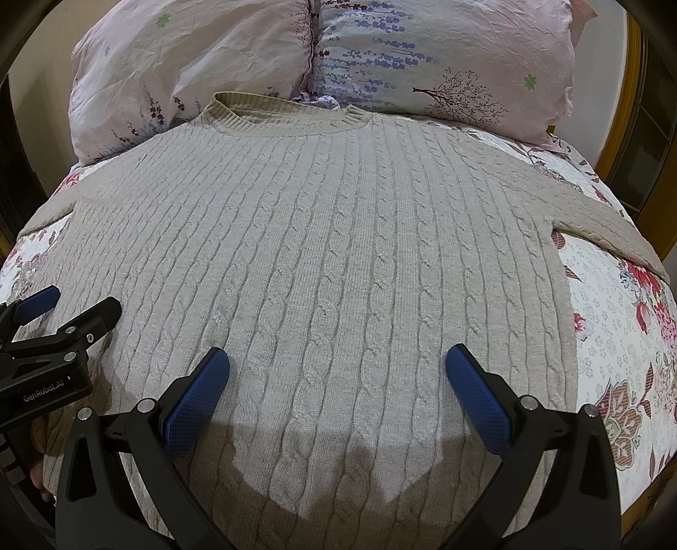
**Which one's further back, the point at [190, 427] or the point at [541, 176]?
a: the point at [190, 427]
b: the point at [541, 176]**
b: the point at [541, 176]

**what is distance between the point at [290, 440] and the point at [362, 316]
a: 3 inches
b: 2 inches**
a: 3 inches

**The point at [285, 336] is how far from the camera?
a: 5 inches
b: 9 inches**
a: 5 inches

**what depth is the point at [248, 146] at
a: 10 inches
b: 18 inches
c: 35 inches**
a: 10 inches

